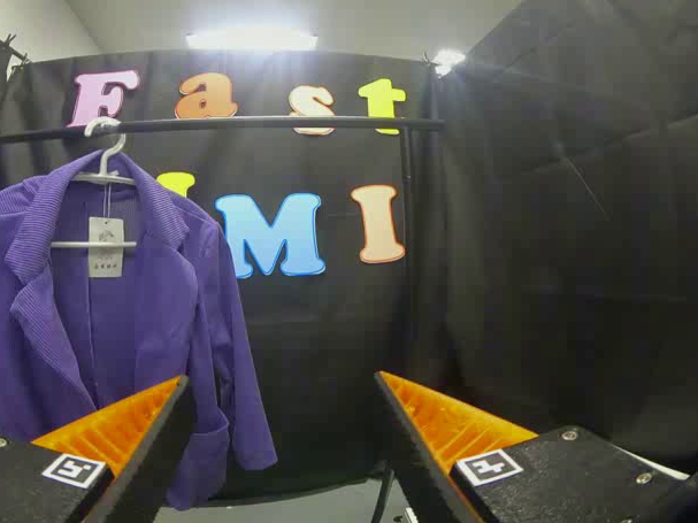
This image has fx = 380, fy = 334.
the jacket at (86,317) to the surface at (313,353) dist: 815 mm
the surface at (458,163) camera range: 1117 mm
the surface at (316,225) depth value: 1163 mm
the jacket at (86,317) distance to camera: 378 mm
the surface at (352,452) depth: 1199 mm
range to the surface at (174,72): 1061 mm
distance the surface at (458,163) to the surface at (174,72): 1065 mm
